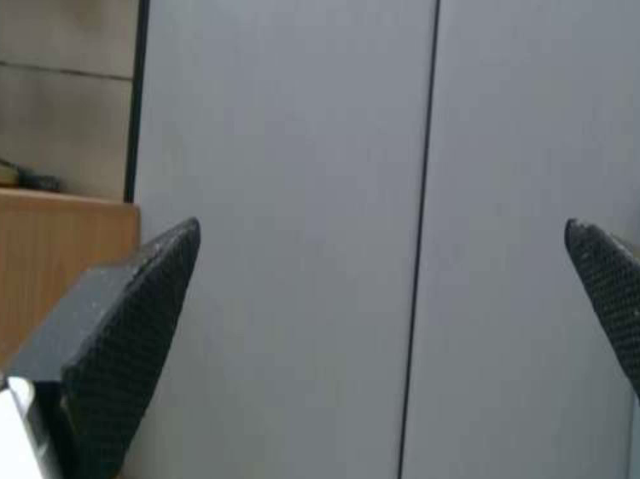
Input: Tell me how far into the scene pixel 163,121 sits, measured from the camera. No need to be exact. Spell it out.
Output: thirty-two inches
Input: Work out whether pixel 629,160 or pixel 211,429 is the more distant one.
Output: pixel 211,429
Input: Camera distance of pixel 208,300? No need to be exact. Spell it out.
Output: thirty-two inches
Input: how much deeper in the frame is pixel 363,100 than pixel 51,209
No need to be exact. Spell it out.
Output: four inches
